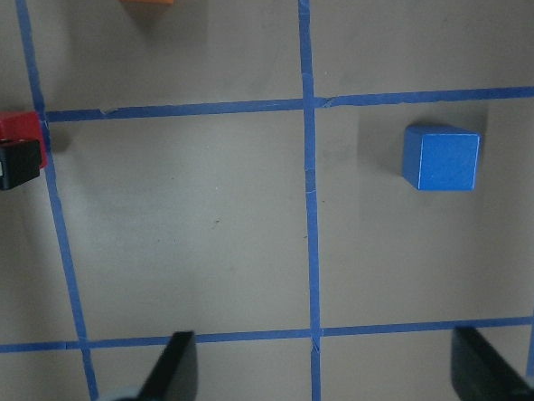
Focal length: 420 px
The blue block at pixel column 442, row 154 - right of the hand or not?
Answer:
Yes.
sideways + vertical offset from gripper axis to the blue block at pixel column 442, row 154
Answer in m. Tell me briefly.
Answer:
Shift 0.113 m right and 0.063 m up.
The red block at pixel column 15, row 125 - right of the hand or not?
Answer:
No.
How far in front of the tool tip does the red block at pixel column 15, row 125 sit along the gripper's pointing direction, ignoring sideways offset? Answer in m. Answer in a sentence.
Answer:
The gripper's remaining advance to be level with the red block at pixel column 15, row 125 is 0.194 m.
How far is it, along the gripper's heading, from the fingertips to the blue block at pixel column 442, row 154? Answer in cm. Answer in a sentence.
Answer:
Along where the gripper points, the separation between its tips and the blue block at pixel column 442, row 154 is 19.6 cm.
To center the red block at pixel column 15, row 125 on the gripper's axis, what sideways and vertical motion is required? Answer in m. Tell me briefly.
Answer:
You'd move 0.238 m left and 0.087 m up.
